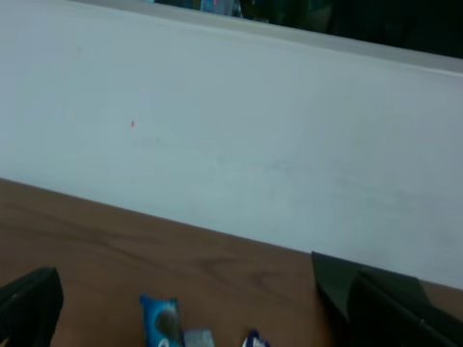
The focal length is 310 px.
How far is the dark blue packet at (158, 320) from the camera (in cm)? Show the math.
Actual size ≈ 4.1 cm
Endpoints: (144, 323), (178, 318)
Size in the image = √((178 - 144)² + (323 - 318)²) = 34 px
Distance from the camera = focal length × actual size / size in the image = 310 × 4.1 / 34 = 37.4 cm
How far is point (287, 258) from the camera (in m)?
0.578
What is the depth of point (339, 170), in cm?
56.5
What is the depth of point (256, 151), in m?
0.579
